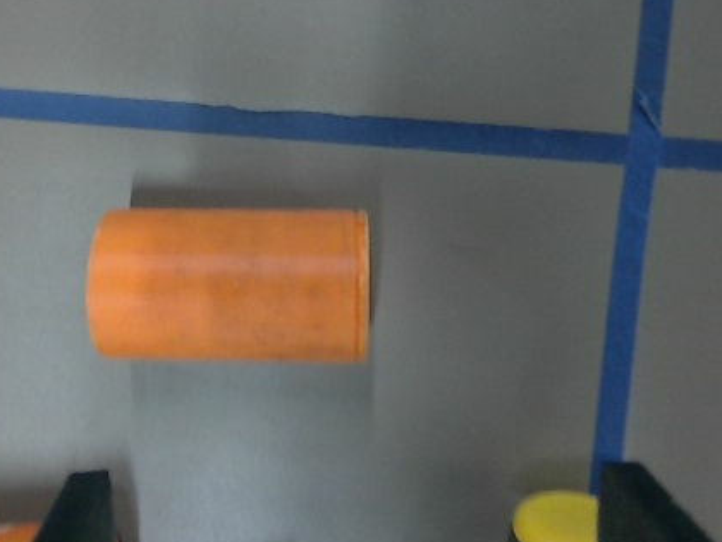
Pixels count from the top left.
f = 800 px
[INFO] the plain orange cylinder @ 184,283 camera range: 23.1 cm
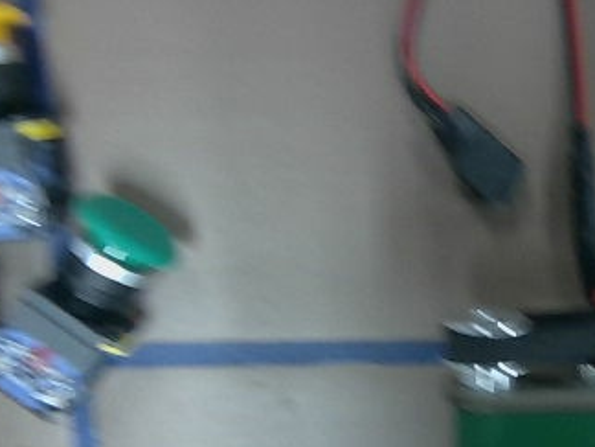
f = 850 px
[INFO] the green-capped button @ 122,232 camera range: 31.7 cm
